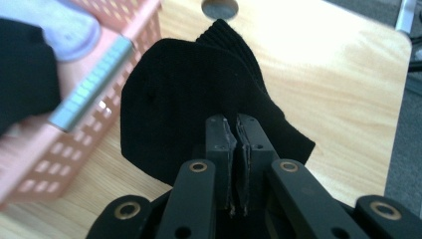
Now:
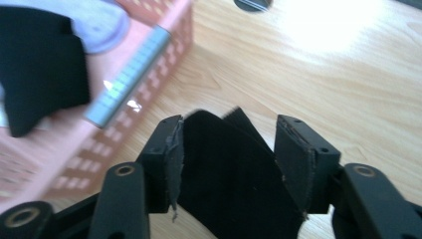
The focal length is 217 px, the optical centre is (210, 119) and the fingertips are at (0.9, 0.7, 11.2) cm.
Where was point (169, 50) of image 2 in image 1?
[137, 57]
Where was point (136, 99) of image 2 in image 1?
[105, 104]
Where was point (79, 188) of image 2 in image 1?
[48, 192]
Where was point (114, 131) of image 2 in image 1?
[84, 135]
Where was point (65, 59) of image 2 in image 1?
[34, 67]
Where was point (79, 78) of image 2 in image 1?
[48, 85]
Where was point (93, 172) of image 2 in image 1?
[62, 176]
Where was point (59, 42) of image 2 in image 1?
[28, 50]
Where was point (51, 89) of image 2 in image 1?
[19, 96]
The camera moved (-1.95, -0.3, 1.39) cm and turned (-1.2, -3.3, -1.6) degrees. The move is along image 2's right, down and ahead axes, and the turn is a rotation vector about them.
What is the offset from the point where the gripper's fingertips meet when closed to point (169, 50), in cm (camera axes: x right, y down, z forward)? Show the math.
Same point in image 1: (137, 57)
Lens distortion: small
With the camera's turn undone = (137, 57) rotated by (1.2, 3.3, 1.6) degrees = (152, 51)
Disparity in x = 152 − 169 = -17 px
Pixels from centre = 152 − 210 = -58 px
Depth = (focal length × move right − pixels from centre × move ahead) ÷ disparity = (217 × (-1.95) − (-58) × 1.39) ÷ (-17) = (-423.15 − (-80.62)) ÷ (-17) = -342.53 ÷ (-17) = 20.1 cm
Right of the camera = (x − centre x) × depth ÷ focal length = (169 − 210) × 20.1 ÷ 217 = -3.8 cm
Down from the camera = (y − centre y) × depth ÷ focal length = (50 − 119) × 20.1 ÷ 217 = -6.4 cm
From the fingertips = (right, down, depth) − fingertips = (-3.8, -6.4, 20.1) − (0.9, 0.7, 11.2) = (-4.7, -7.1, 8.9) cm
Between the fingers? no
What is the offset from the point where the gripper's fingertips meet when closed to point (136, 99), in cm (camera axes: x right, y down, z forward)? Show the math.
Same point in image 1: (105, 104)
Lens distortion: small
With the camera's turn undone = (105, 104) rotated by (1.2, 3.3, 1.6) degrees = (120, 97)
Disparity in x = 120 − 136 = -16 px
Pixels from centre = 120 − 210 = -90 px
Depth = (focal length × move right − pixels from centre × move ahead) ÷ disparity = (217 × (-1.95) − (-90) × 1.39) ÷ (-16) = (-423.15 − (-125.1)) ÷ (-16) = -298.05 ÷ (-16) = 18.6 cm
Right of the camera = (x − centre x) × depth ÷ focal length = (136 − 210) × 18.6 ÷ 217 = -6.3 cm
Down from the camera = (y − centre y) × depth ÷ focal length = (99 − 119) × 18.6 ÷ 217 = -1.7 cm
From the fingertips = (right, down, depth) − fingertips = (-6.3, -1.7, 18.6) − (0.9, 0.7, 11.2) = (-7.2, -2.4, 7.4) cm
Between the fingers? no
